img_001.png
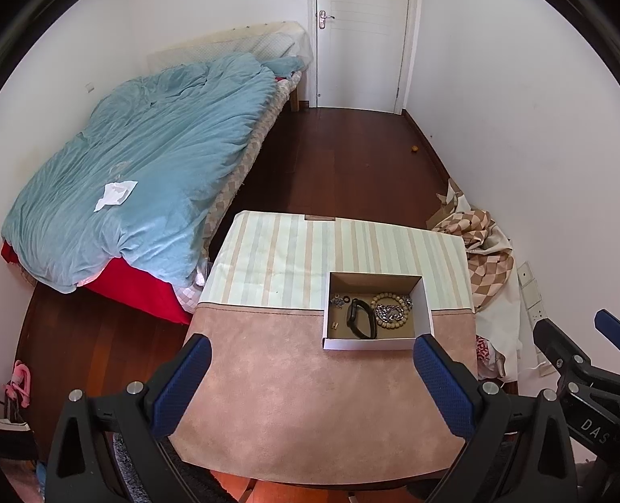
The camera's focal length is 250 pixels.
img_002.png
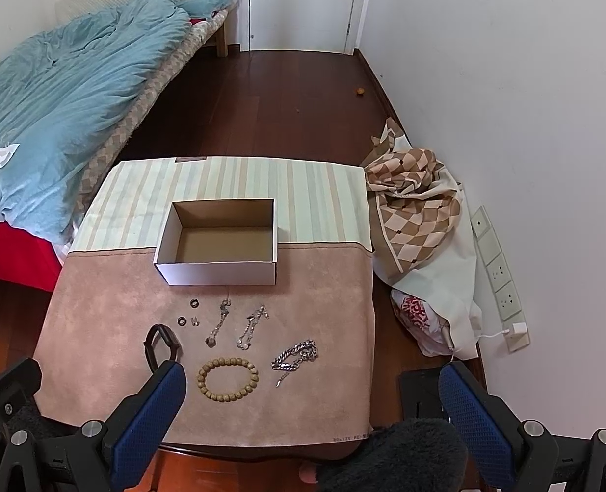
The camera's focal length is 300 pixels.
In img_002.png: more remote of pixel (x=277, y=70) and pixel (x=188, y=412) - pixel (x=277, y=70)
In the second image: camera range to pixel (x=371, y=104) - 169.5 cm
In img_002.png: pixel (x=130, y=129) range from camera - 76.9 cm
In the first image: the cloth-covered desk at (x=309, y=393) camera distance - 36.0 cm
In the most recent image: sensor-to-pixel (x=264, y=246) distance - 50.7 cm
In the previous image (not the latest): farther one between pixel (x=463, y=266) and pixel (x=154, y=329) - pixel (x=154, y=329)
